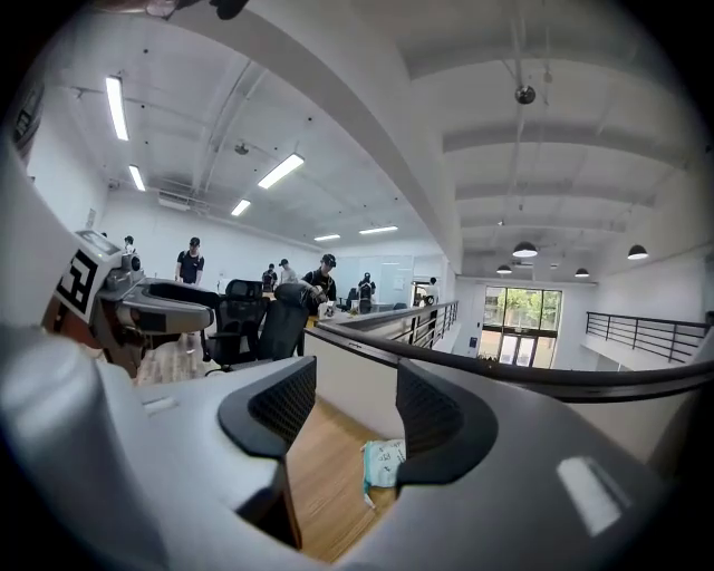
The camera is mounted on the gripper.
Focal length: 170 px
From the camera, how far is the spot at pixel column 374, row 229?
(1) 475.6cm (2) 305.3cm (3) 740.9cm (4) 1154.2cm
(1)

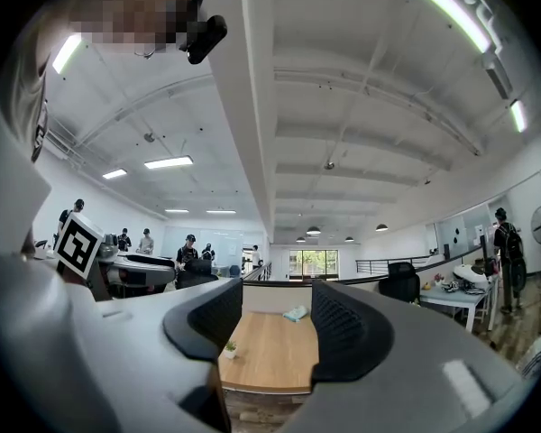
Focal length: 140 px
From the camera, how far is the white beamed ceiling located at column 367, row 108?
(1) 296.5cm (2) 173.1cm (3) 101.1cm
(2)

